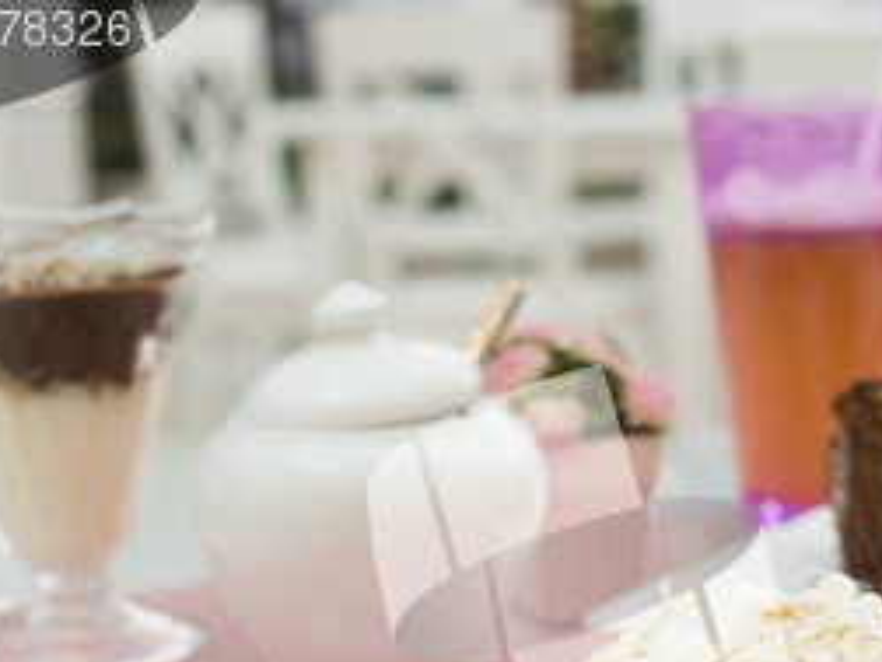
Depth-wise, which is further back, the spot at pixel (47, 274) or the iced drink glass at (810, 267)?
the iced drink glass at (810, 267)
Tell me the distance between the spot at pixel (47, 274) and the iced drink glass at (810, 267).
25.0 centimeters
depth from camera for the spot at pixel (747, 180)
90.1 centimeters
What's the distance from my viewpoint to the spot at pixel (848, 155)?
89.3 centimeters
Tell me the distance between the spot at pixel (747, 180) and the spot at pixel (848, 155).
3.4 centimeters
Depth of the spot at pixel (607, 506) from the viewer?
77.0 centimeters
